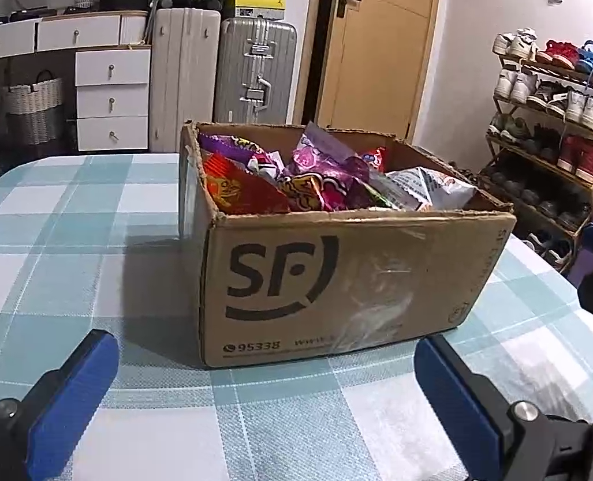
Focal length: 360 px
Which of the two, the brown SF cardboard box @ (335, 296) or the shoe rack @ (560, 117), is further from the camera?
the shoe rack
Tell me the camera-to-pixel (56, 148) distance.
5.7 feet
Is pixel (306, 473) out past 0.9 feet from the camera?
no
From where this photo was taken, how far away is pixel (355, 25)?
7.3 feet
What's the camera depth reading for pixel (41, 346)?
0.7 feet
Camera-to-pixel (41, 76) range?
4.9 feet
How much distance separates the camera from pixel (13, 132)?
5.0 feet
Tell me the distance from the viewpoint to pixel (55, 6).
4.7 feet
